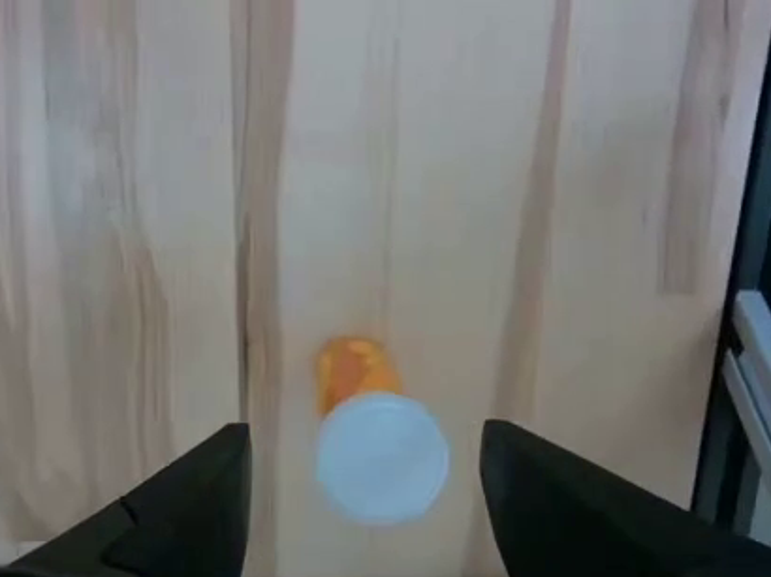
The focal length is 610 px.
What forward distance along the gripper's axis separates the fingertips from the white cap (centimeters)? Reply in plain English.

The axial distance from the jaws to the white cap is 1.0 centimeters.

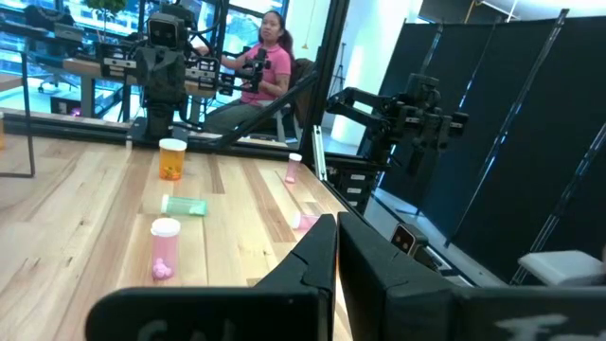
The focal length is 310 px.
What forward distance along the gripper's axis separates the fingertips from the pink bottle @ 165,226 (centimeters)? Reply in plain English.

The axial distance from the jaws to the pink bottle @ 165,226 is 17.9 centimeters.

